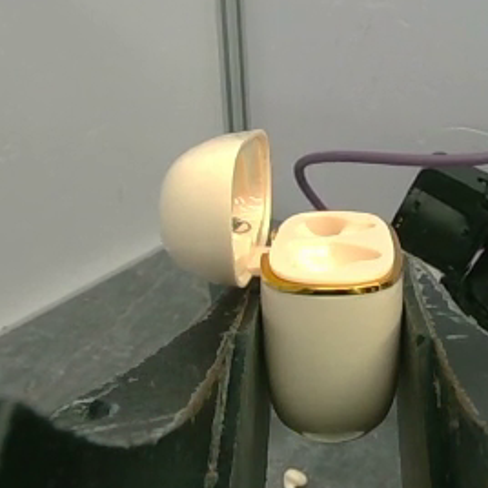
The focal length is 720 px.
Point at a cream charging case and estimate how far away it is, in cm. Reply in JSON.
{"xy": [328, 270], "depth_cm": 11.0}
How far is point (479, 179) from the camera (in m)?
0.47
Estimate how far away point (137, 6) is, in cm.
87.0
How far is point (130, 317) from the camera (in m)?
0.78
